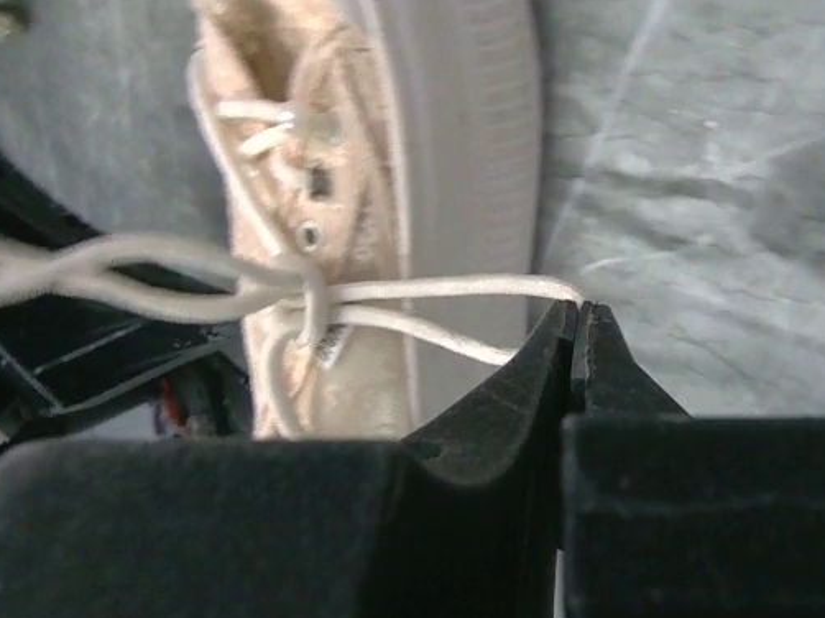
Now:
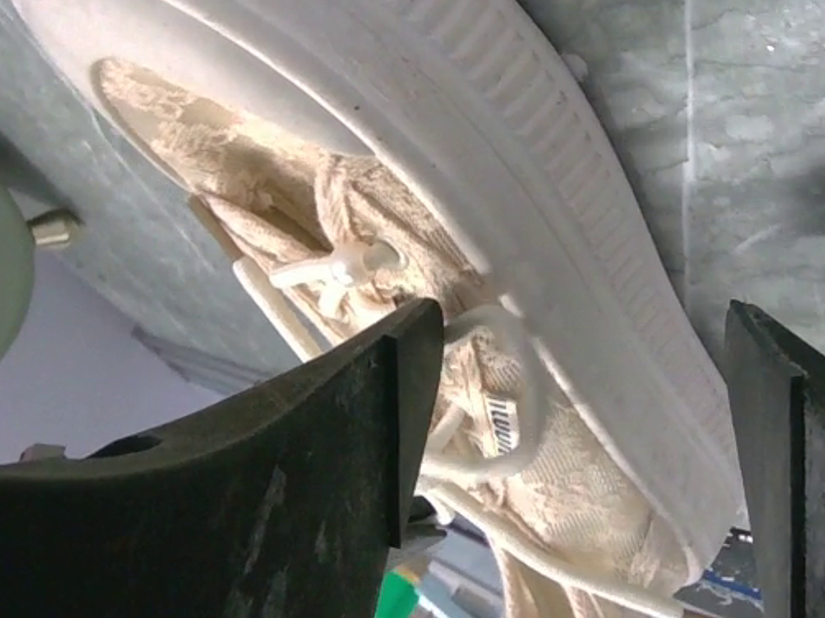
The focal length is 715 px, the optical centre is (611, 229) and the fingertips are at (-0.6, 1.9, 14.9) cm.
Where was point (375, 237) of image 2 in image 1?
[328, 107]
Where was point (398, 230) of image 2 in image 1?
[351, 109]
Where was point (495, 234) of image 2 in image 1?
[423, 148]
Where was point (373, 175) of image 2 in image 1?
[361, 53]
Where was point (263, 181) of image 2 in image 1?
[258, 34]
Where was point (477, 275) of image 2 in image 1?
[392, 174]
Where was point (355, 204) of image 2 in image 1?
[333, 70]
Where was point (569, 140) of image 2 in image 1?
[514, 118]
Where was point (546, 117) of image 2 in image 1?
[508, 91]
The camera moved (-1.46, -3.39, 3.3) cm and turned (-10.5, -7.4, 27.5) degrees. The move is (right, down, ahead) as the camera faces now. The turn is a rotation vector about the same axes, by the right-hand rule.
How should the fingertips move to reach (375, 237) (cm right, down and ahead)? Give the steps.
Match in image 1: (328, 107)
Lens distortion: small
Without the rotation = (328, 107) rotated by (10.5, 7.4, -27.5) degrees = (366, 104)
Disparity in y = 104 - 237 = -133 px
Pixels from centre = 104 - 229 = -125 px
Depth = (focal length * move down - pixels from centre * move ahead) / disparity = (715 * (-3.39) - (-125) * 3.3) / (-133) = (-2423.85 - (-412.5)) / (-133) = -2011.35 / (-133) = 15.1 cm
Right of the camera = (x - centre x) * depth / focal length = (375 - 611) * 15.1 / 715 = -5.0 cm
Down from the camera = (y - centre y) * depth / focal length = (237 - 229) * 15.1 / 715 = 0.2 cm
Offset = (right, down, depth) - fingertips = (-5.0, 0.2, 15.1) - (-0.6, 1.9, 14.9) = (-4.4, -1.7, 0.2) cm
If I closed now, would that point be between the fingertips? maybe
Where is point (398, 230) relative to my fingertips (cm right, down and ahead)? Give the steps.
Match in image 1: (351, 109)
Lens distortion: small
Without the rotation = (351, 109) rotated by (10.5, 7.4, -27.5) degrees = (386, 95)
Disparity in y = 95 - 230 = -135 px
Pixels from centre = 95 - 229 = -134 px
Depth = (focal length * move down - pixels from centre * move ahead) / disparity = (715 * (-3.39) - (-134) * 3.3) / (-135) = (-2423.85 - (-442.2)) / (-135) = -1981.65 / (-135) = 14.7 cm
Right of the camera = (x - centre x) * depth / focal length = (398 - 611) * 14.7 / 715 = -4.4 cm
Down from the camera = (y - centre y) * depth / focal length = (230 - 229) * 14.7 / 715 = 0.0 cm
Offset = (right, down, depth) - fingertips = (-4.4, 0.0, 14.7) - (-0.6, 1.9, 14.9) = (-3.8, -1.9, -0.2) cm
If I closed now, would that point be between the fingertips? maybe
